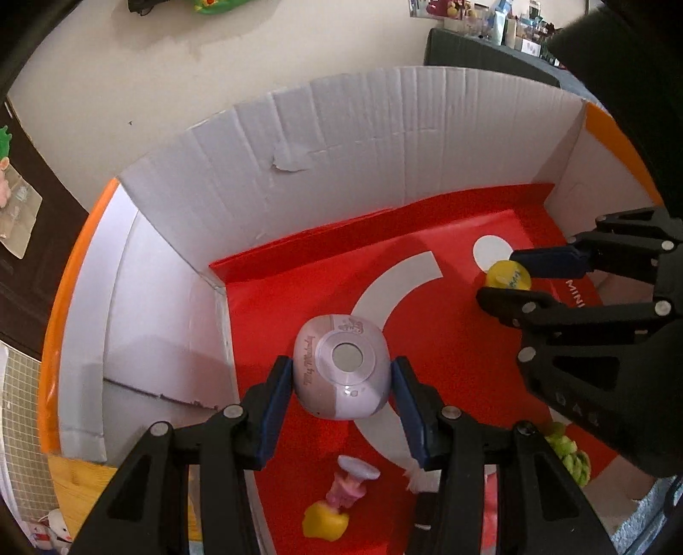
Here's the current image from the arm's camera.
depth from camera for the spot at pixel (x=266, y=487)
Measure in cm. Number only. 11.2
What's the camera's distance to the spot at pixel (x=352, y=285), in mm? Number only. 158
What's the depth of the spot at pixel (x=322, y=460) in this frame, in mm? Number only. 118
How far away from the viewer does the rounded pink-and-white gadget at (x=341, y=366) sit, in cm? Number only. 10.7
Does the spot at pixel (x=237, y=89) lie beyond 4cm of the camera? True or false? True
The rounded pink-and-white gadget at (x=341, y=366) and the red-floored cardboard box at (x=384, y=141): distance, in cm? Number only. 10.6
